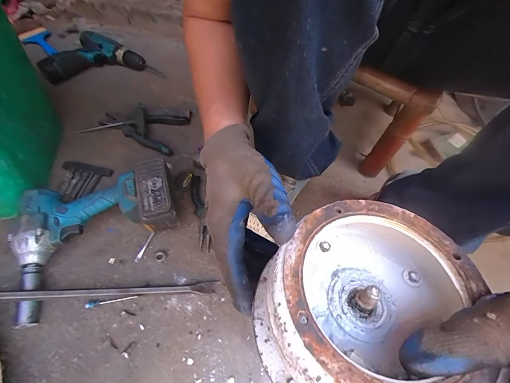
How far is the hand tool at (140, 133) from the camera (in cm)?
62.1
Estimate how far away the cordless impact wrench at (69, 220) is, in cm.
44.2
